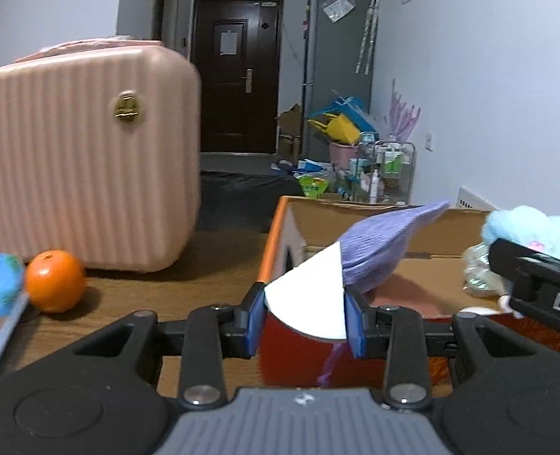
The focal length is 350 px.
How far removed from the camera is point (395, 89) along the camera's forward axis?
7.129 feet

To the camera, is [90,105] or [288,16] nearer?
[90,105]

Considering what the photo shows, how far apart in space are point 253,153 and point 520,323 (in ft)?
15.247

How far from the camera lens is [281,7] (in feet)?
12.843

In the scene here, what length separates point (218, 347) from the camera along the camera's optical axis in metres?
0.082

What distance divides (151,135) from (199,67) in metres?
4.471

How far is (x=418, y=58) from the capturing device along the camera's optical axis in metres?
1.756

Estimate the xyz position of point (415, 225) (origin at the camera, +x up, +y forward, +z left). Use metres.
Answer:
(0.000, 0.236, -0.095)

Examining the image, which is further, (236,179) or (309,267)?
(236,179)

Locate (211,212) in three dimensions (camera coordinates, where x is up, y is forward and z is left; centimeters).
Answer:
(4.8, 115.5, 22.8)

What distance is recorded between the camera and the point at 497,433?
0.142 ft

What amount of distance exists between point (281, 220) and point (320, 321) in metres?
0.219

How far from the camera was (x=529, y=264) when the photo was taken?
4.08 inches

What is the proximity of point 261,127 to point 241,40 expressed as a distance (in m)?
1.199

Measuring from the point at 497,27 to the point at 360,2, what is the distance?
5.967 ft

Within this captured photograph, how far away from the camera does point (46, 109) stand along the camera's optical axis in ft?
0.911

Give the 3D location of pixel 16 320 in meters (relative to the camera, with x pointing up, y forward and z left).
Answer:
(-0.089, 0.252, 0.245)

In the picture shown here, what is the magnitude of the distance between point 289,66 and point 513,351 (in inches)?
184.43

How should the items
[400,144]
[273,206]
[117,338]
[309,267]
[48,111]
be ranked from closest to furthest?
1. [117,338]
2. [309,267]
3. [48,111]
4. [273,206]
5. [400,144]

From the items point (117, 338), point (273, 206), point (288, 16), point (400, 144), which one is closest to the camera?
point (117, 338)

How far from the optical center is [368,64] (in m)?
2.645

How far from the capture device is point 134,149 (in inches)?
11.87
